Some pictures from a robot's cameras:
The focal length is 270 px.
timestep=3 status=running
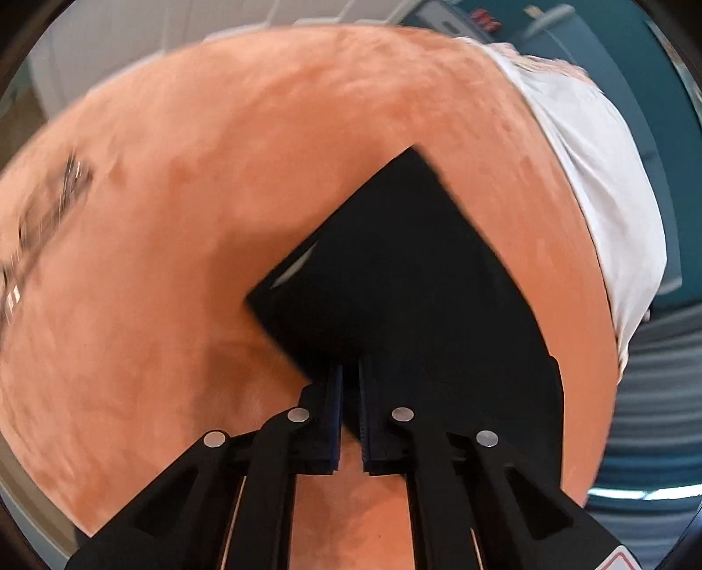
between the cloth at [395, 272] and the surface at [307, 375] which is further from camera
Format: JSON {"estimate": "cloth at [395, 272]"}
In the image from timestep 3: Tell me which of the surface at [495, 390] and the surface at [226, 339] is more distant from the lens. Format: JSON {"estimate": "surface at [495, 390]"}
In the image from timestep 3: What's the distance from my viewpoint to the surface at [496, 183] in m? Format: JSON {"estimate_m": 0.295}
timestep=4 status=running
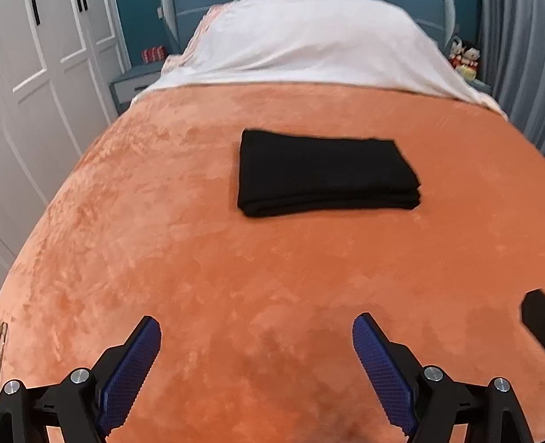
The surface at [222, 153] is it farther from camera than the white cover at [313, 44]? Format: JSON {"estimate": false}
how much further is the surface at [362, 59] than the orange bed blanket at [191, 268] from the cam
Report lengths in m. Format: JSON {"estimate_m": 0.530}
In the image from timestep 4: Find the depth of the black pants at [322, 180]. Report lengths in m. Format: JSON {"estimate_m": 0.447}
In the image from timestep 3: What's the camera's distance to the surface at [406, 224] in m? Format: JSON {"estimate_m": 0.184}
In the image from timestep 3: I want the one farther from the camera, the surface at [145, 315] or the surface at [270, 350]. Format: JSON {"estimate": "surface at [270, 350]"}
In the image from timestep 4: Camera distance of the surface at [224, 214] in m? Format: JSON {"estimate_m": 0.447}
